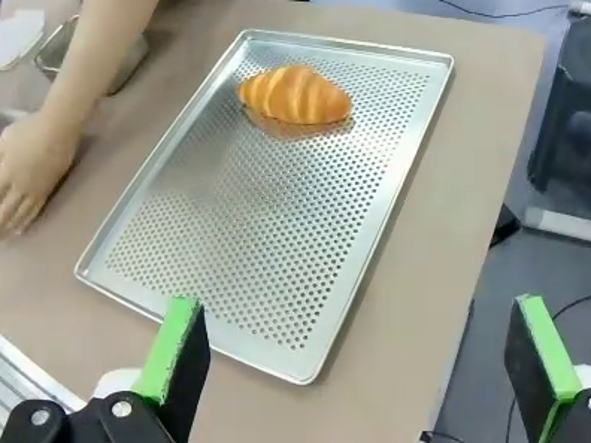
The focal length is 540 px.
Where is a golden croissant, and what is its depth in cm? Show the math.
Position in the image: (290, 93)
Edge pixels: (291, 123), (298, 65)
Apparent size = √((298 - 291)² + (123 - 65)²) = 58 px
Real size ≈ 6.6 cm
Distance from the camera = focal length × real size / apparent size = 540 × 6.6 / 58 = 61.4 cm
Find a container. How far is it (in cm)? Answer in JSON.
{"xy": [51, 54], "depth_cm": 76.9}
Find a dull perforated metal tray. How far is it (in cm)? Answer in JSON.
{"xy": [254, 218], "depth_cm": 54.8}
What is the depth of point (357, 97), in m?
0.629
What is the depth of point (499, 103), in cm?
58.7
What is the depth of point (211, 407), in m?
0.432
